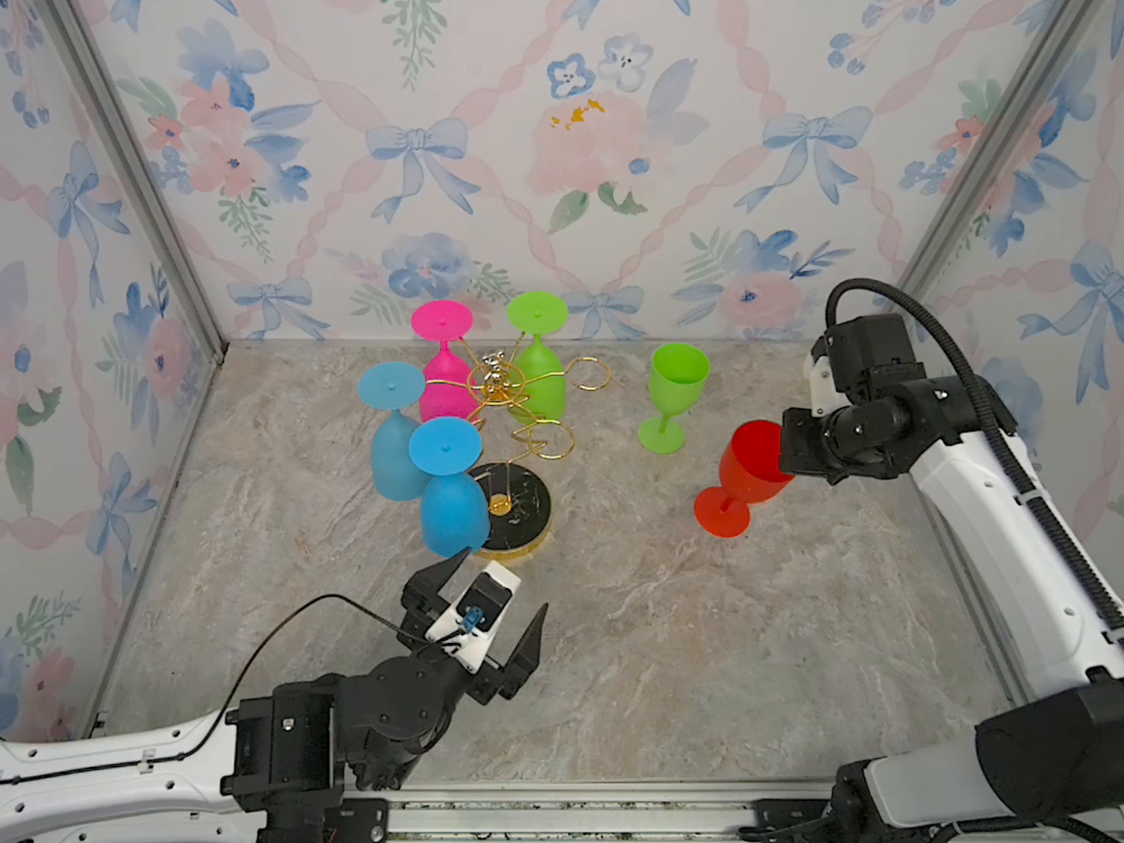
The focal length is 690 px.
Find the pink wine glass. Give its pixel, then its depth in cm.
(450, 389), 77.2 cm
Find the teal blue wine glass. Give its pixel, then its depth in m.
(394, 387), 0.773 m
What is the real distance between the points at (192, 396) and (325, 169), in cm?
47.5
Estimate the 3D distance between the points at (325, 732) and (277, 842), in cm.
18.9
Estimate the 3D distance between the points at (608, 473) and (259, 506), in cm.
52.6
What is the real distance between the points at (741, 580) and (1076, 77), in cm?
74.7
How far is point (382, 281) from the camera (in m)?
1.166
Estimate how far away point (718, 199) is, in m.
1.050
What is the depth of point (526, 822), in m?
0.775
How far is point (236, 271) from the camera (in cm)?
114.7
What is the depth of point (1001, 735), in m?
0.464
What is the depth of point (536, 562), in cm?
97.2
